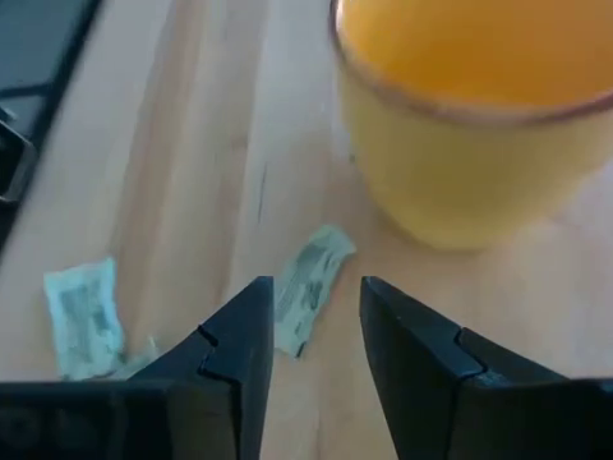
I need the distance from the fingertips to the cup. Answer in inches. A rough figure will do.
2 inches.

